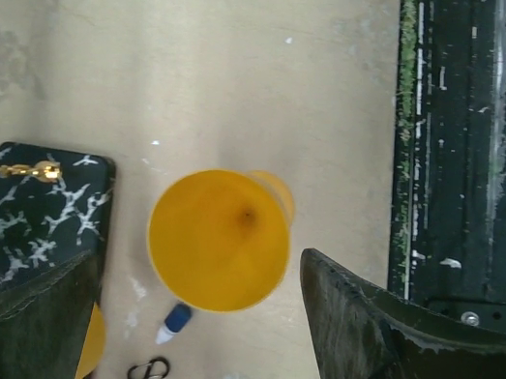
left or right of the jaws: the small blue-capped bottle near x=176, y=321
My answer: left.
Can you see if the black clip near x=147, y=373 is left of the fingertips?
yes
How far forward of the tool tip is the black clip near x=147, y=373, along the tool axis?
Roughly 5 centimetres.
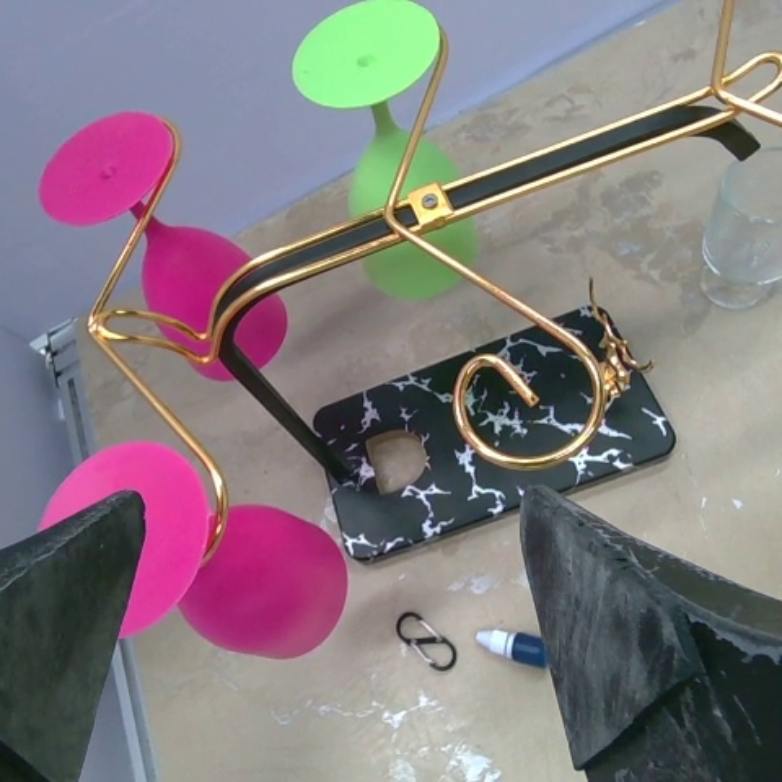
left or right of the jaws: the rack near x=432, y=204
My answer: right.
How far forward of the tool tip is the rack near x=432, y=204, along the tool axis?
Roughly 17 centimetres.
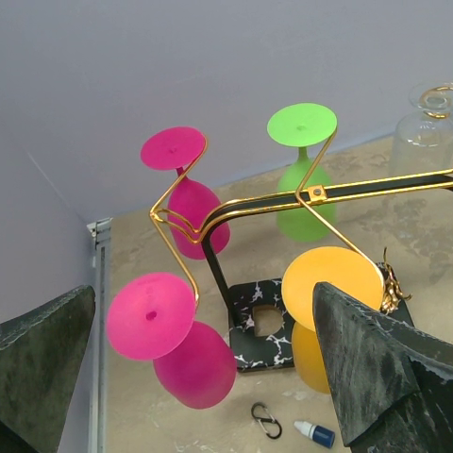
left or right of the jaws: the small blue dropper bottle near x=315, y=433
My answer: right.
How far forward of the tool tip is the small blue dropper bottle near x=315, y=433, along the tool axis?
Roughly 4 centimetres.
